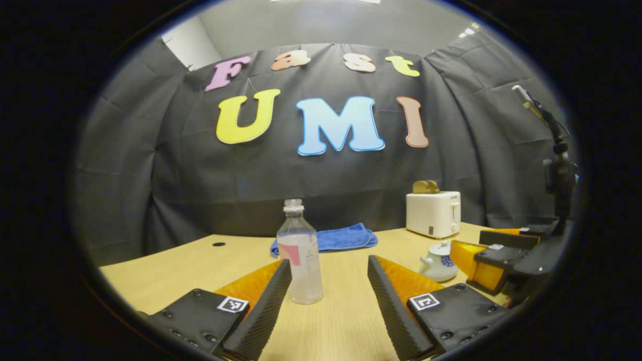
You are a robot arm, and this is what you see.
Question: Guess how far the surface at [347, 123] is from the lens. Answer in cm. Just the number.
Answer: 70.4

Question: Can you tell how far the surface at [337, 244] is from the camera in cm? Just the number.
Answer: 49.9

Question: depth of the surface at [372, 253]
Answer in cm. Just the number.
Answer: 43.7

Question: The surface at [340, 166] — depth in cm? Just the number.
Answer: 68.8

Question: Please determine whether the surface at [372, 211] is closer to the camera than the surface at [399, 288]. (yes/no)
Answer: no

